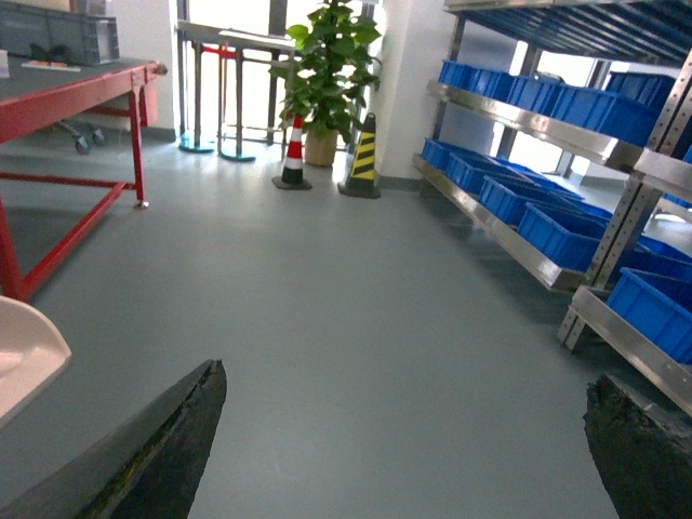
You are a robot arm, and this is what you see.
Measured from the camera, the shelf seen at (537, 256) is 6.5ft away.
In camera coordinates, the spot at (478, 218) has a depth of 8.2ft.
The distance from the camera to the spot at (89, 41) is 6.9ft.
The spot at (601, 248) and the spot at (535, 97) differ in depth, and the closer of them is the spot at (601, 248).
